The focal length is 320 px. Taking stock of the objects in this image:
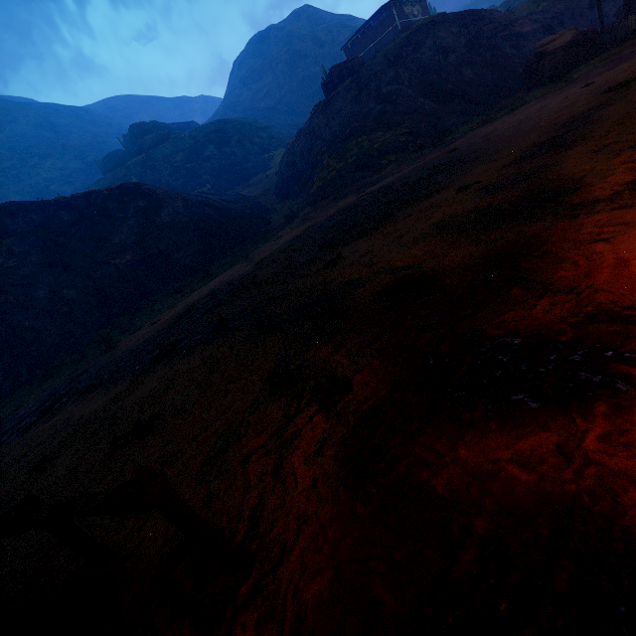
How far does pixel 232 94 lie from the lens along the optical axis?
256ft

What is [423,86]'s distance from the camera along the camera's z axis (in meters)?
24.4

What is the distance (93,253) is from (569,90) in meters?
28.0

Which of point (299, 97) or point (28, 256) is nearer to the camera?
point (28, 256)

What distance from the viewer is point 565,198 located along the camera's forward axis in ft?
14.5

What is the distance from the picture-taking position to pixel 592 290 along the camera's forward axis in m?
2.72

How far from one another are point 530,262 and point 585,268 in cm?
58

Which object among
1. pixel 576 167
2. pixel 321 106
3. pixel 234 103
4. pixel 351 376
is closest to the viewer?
pixel 351 376

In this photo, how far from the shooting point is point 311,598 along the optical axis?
179 cm

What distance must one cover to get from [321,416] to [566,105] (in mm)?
12883

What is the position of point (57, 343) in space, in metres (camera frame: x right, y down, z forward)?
(-15.73, 1.53, 19.17)

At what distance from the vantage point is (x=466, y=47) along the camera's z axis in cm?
2438

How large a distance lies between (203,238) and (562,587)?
89.1 feet

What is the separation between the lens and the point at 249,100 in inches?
2936

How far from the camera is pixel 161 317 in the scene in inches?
623

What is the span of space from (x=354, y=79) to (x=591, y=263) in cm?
3340

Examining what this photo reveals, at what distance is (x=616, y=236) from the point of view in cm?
317

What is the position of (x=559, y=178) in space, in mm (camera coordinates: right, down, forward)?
(3677, -2122, 4832)

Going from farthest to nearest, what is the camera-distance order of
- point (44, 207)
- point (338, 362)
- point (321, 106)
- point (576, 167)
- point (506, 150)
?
point (321, 106), point (44, 207), point (506, 150), point (576, 167), point (338, 362)

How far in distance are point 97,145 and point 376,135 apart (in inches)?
3255

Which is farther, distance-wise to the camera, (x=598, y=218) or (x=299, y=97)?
(x=299, y=97)

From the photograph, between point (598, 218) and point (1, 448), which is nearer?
point (598, 218)

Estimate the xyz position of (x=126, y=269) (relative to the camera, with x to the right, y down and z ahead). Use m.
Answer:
(-13.69, -3.45, 22.77)
